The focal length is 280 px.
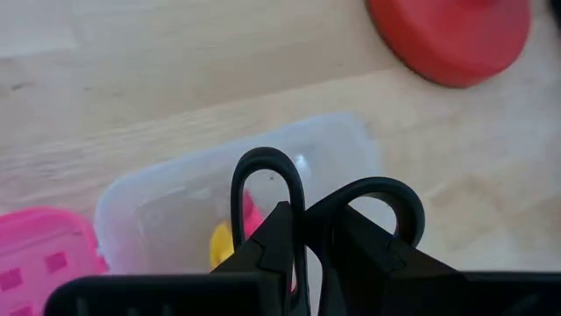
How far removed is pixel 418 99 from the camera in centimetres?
22.1

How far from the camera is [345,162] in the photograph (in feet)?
0.623

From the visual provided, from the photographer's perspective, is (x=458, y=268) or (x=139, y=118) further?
(x=458, y=268)

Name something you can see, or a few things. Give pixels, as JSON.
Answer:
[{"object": "scissors", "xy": [289, 189]}]

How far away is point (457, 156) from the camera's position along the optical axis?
0.732 ft

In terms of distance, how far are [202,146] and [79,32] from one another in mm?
92

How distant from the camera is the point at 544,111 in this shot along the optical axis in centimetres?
26.7

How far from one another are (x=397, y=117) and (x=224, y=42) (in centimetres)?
13.4

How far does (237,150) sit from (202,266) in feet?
0.219

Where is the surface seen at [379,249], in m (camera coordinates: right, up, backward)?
(0.023, -0.021, -0.067)

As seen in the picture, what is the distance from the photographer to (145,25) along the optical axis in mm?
167

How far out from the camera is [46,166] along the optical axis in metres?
0.140

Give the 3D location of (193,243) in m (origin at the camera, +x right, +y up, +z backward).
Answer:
(-0.048, -0.044, -0.151)

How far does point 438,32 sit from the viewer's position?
210 mm

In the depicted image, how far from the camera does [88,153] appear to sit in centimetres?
14.6

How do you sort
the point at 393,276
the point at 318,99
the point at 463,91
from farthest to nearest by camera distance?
1. the point at 463,91
2. the point at 318,99
3. the point at 393,276

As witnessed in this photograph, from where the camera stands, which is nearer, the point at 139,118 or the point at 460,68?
the point at 139,118

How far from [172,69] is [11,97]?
0.257ft
